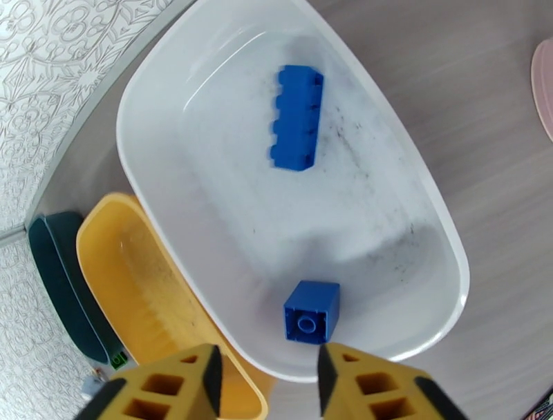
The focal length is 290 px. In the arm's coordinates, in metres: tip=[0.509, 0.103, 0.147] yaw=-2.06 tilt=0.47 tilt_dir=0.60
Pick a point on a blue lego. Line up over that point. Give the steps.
Blue lego: at (312, 308)
Going straight down, the gripper lands at: (351, 237)
Error right in the picture ≈ -0.016 m
Error up in the picture ≈ -0.038 m
Picture right, in the arm's axes = (cos(yaw), sin(yaw)) = (cos(-2.06), sin(-2.06)) = (-0.470, -0.883)
Picture up, in the arm's axes = (-sin(yaw), cos(yaw)) = (0.883, -0.470)
Move = error right * picture right + error up * picture up = -0.016 * (-0.470, -0.883) + (-0.038) * (0.883, -0.470) = (-0.026, 0.032) m
New position = tip + move = (0.509, 0.103) + (-0.026, 0.032) = (0.483, 0.135) m
Length of the move = sqrt((-0.026)^2 + 0.032^2) = 0.041 m
Lined up to begin with (within 0.02 m)? 0.041 >= 0.02, so no
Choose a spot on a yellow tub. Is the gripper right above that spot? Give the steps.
Yellow tub: at (158, 318)
Going straight down, the gripper lands at: (351, 237)
Error right in the picture ≈ -0.211 m
Error up in the picture ≈ -0.133 m
Picture right, in the arm's axes = (cos(yaw), sin(yaw)) = (cos(-2.06), sin(-2.06)) = (-0.470, -0.883)
Picture up, in the arm's axes = (-sin(yaw), cos(yaw)) = (0.883, -0.470)
Move = error right * picture right + error up * picture up = -0.211 * (-0.470, -0.883) + (-0.133) * (0.883, -0.470) = (-0.018, 0.249) m
New position = tip + move = (0.509, 0.103) + (-0.018, 0.249) = (0.491, 0.352) m
Length of the move = sqrt((-0.018)^2 + 0.249^2) = 0.250 m
Lined up (within 0.02 m)? 0.250 >= 0.02, so no
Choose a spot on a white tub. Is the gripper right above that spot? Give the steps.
White tub: at (248, 228)
Going straight down, the gripper lands at: (351, 237)
Error right in the picture ≈ -0.082 m
Error up in the picture ≈ -0.002 m
Picture right, in the arm's axes = (cos(yaw), sin(yaw)) = (cos(-2.06), sin(-2.06)) = (-0.470, -0.883)
Picture up, in the arm's axes = (-sin(yaw), cos(yaw)) = (0.883, -0.470)
Move = error right * picture right + error up * picture up = -0.082 * (-0.470, -0.883) + (-0.002) * (0.883, -0.470) = (0.037, 0.073) m
New position = tip + move = (0.509, 0.103) + (0.037, 0.073) = (0.546, 0.176) m
Length of the move = sqrt(0.037^2 + 0.073^2) = 0.082 m
Lined up (within 0.02 m)? 0.082 >= 0.02, so no
